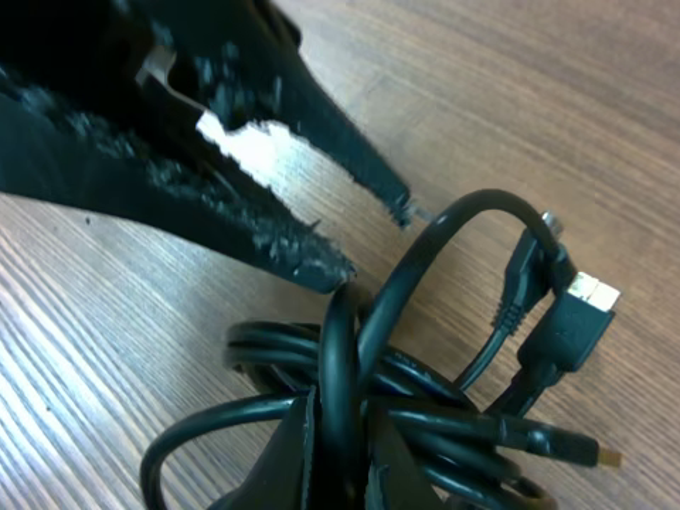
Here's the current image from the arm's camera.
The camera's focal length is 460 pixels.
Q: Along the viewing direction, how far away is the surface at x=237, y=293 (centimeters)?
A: 24.7 cm
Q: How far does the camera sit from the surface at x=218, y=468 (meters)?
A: 0.222 m
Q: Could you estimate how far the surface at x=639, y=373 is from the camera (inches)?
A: 8.2 in
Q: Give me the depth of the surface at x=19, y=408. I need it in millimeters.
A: 245 mm
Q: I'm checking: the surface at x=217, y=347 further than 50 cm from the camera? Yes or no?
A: No
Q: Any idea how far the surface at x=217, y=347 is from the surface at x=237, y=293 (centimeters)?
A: 3.0 cm
